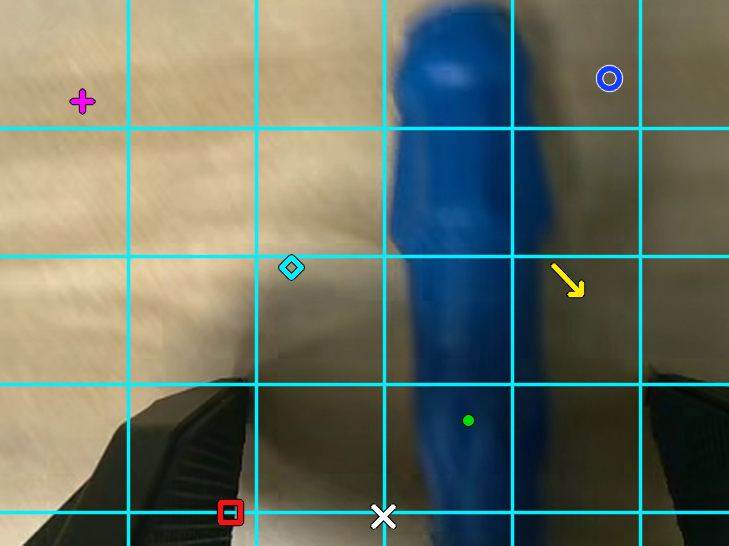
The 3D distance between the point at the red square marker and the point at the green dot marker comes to 1.3 inches.
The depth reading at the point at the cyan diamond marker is 4.2 inches.
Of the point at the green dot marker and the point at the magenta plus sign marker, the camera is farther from the point at the magenta plus sign marker.
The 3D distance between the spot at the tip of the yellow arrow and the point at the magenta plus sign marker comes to 3.2 inches.
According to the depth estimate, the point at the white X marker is 3.9 inches from the camera.
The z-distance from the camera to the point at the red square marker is 3.6 inches.
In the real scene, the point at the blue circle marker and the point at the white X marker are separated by 2.9 inches, point to point.
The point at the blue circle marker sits 4.2 inches from the camera.
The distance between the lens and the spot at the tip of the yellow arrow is 4.0 inches.
